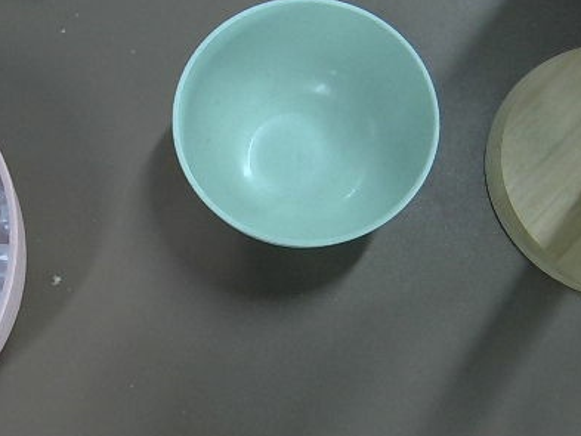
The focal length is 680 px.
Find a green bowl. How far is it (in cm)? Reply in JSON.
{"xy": [306, 148], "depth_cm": 39.6}
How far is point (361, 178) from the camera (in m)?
0.380
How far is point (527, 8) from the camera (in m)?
0.414
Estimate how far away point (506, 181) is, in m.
0.384
